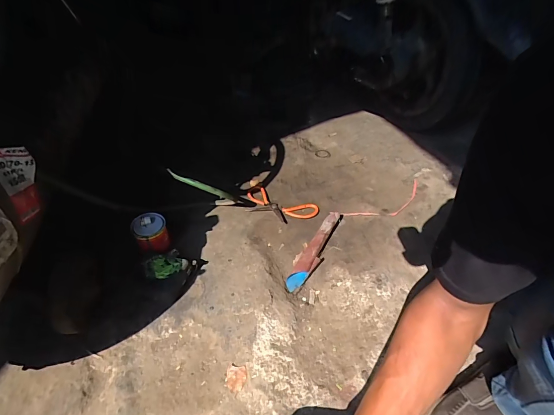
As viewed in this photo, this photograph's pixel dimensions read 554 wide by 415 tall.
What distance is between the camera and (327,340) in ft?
1.937

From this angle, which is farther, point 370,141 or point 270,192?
point 370,141

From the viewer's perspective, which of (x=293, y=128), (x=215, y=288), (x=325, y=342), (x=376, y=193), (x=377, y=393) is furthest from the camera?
(x=293, y=128)

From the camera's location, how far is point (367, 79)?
0.980 metres

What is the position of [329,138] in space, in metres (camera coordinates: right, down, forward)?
(0.191, -0.252, 1.142)

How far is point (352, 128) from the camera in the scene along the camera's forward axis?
3.827 feet

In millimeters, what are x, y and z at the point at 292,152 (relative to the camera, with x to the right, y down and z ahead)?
(52, -188, 1062)

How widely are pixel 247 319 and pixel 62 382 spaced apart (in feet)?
1.077

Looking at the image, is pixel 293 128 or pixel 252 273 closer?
pixel 252 273

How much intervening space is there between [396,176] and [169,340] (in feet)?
2.536

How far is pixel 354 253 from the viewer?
2.418ft

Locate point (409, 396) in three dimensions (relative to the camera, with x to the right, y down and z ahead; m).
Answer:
(0.151, 0.215, 0.354)

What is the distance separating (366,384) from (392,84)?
86.5 cm

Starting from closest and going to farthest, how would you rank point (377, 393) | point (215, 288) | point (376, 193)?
point (377, 393)
point (215, 288)
point (376, 193)

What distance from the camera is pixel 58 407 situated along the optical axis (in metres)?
0.508

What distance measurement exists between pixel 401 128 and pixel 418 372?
97.8cm

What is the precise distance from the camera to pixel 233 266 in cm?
69.4

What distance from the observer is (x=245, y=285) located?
65.4 cm

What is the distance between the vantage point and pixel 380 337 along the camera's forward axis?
583 mm

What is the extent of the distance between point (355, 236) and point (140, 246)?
0.502 metres

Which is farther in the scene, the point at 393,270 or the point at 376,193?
the point at 376,193

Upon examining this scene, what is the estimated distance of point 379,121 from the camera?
3.937 feet

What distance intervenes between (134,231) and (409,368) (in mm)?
578
